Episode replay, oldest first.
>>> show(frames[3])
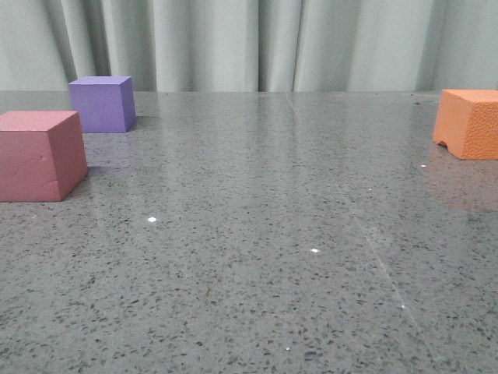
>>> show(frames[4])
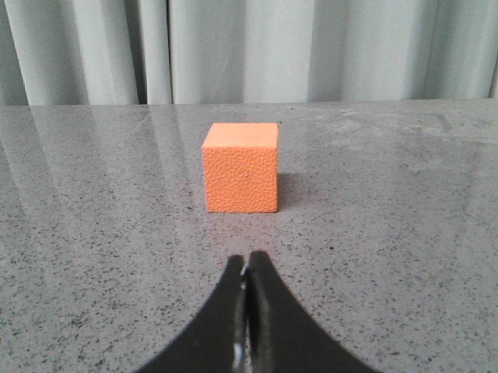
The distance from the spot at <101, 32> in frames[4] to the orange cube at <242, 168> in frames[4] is 444 mm.
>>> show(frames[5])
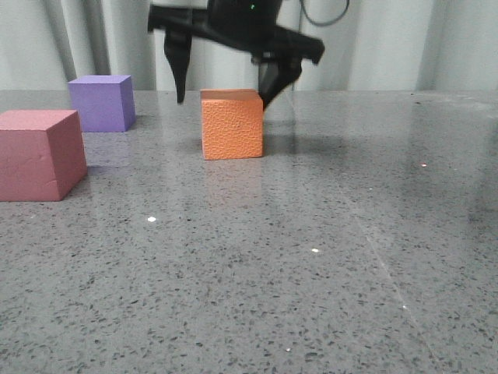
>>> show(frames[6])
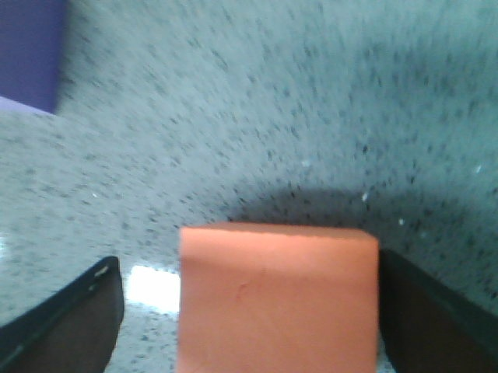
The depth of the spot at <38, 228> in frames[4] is 307 mm.
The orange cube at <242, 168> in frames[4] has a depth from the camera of 304 mm.
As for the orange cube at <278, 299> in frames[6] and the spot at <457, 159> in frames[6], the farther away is the spot at <457, 159> in frames[6].
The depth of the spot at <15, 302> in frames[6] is 194 mm.
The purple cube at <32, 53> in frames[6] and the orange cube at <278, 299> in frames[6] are 152 mm apart.
